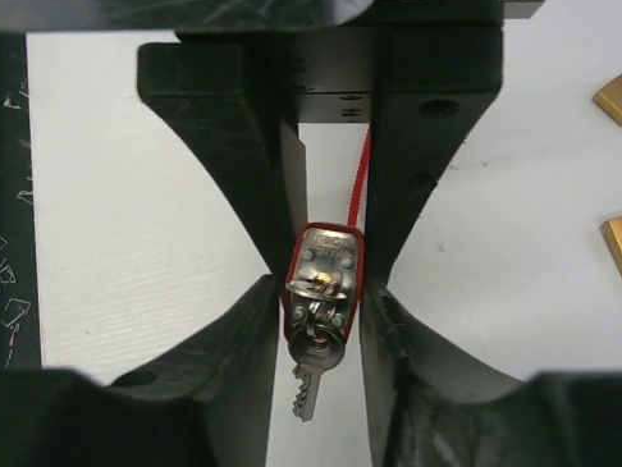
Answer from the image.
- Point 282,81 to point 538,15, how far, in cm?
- 36.2 cm.
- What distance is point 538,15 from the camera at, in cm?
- 40.2 cm.
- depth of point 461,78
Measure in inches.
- 3.6 in.
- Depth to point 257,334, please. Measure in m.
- 0.102 m.
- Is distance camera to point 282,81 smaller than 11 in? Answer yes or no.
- Yes.
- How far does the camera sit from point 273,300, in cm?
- 12.5 cm.
